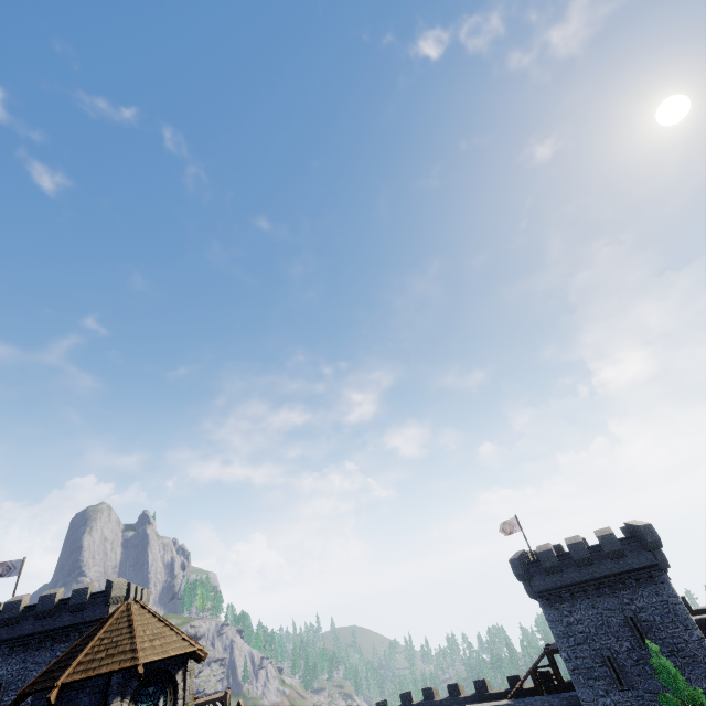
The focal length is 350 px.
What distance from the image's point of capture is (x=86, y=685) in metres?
12.3

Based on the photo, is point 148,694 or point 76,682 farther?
point 148,694

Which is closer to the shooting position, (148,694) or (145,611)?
(148,694)

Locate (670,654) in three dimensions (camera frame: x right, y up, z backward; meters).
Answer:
(23.16, -22.03, -25.78)

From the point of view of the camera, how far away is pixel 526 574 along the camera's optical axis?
103 ft

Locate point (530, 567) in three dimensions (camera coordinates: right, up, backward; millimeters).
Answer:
(15893, -19260, -31688)

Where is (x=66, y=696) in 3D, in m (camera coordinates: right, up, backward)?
(-9.83, -11.80, -12.12)

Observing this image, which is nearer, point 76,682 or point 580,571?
point 76,682

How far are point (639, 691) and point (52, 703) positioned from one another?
120 feet

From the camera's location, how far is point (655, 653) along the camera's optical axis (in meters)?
21.2

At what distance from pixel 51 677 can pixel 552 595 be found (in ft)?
113

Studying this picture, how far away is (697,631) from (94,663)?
37742mm

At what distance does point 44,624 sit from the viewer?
3103 cm

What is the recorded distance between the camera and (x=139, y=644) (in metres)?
13.5

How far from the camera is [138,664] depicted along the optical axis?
12.7 meters

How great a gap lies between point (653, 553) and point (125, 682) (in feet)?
117

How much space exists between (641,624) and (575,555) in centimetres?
569

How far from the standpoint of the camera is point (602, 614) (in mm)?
28438

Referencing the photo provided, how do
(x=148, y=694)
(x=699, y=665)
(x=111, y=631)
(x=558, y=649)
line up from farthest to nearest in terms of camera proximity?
(x=558, y=649) > (x=699, y=665) > (x=111, y=631) > (x=148, y=694)

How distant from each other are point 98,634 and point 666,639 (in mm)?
36867

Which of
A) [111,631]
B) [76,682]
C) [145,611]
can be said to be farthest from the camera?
[145,611]

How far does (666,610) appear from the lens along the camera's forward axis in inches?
1053

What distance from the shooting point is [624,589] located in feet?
92.6
